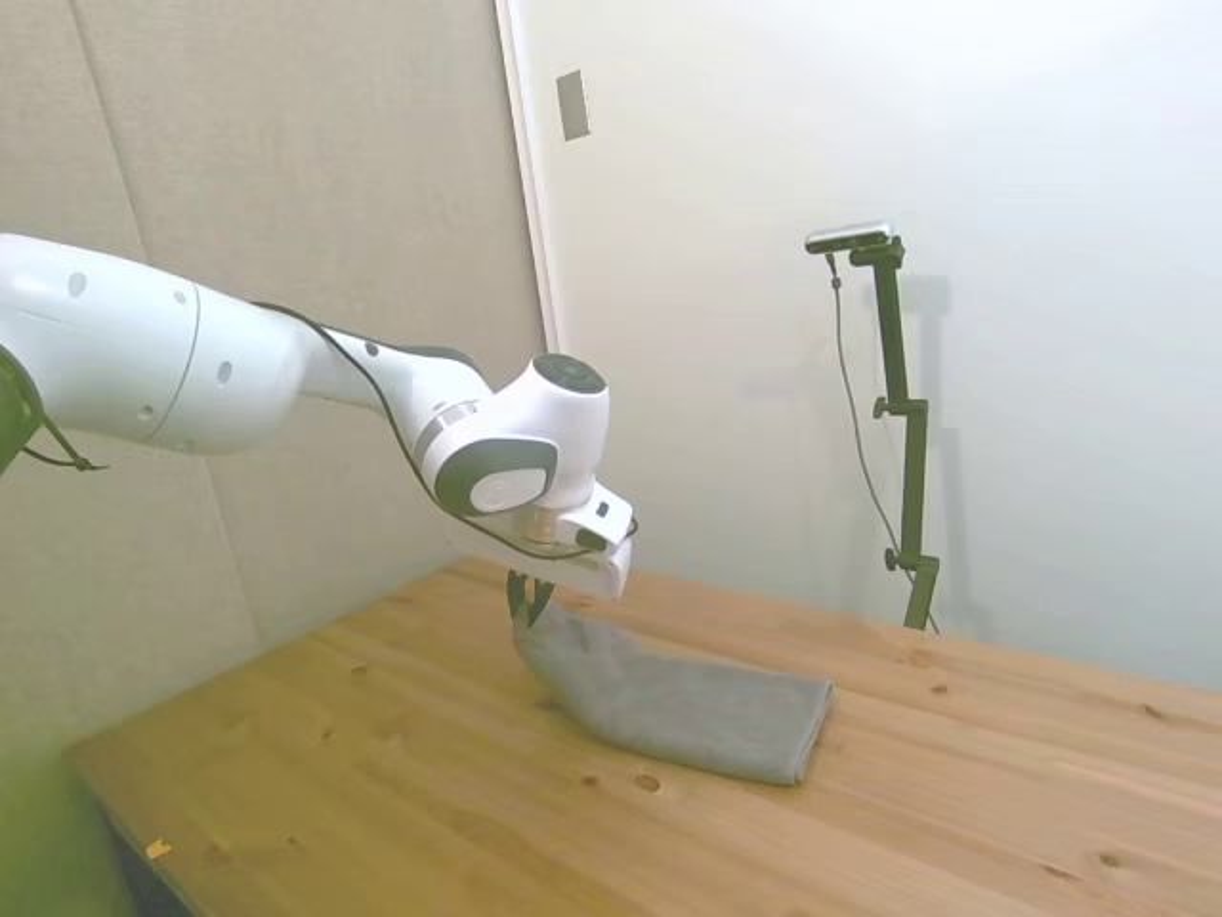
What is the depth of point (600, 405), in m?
0.665
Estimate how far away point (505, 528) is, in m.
0.779
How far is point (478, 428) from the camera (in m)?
0.625
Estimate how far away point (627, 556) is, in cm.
76.6
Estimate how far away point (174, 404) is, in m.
0.448
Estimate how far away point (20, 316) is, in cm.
38.9
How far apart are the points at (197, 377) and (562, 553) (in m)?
0.410
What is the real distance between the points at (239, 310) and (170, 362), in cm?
6.3
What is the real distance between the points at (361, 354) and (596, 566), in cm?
31.2
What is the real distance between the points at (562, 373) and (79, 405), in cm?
34.8
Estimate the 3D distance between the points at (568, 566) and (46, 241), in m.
0.509
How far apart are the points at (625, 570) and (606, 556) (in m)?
0.030
